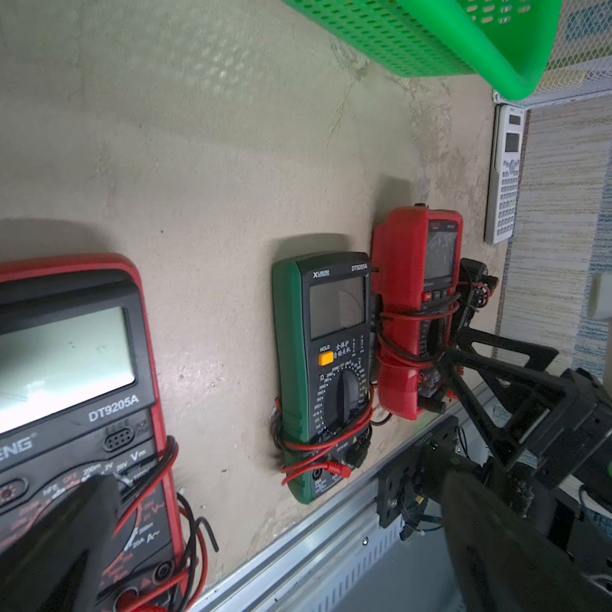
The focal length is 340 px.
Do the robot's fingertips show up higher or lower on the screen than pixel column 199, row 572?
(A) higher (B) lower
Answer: (A)
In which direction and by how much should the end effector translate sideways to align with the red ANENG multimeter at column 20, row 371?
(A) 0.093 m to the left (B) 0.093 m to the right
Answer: (A)
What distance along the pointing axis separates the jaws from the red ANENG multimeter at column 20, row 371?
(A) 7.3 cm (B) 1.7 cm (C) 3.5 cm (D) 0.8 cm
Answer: (C)
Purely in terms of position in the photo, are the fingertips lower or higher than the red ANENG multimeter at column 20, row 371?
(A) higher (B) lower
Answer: (B)
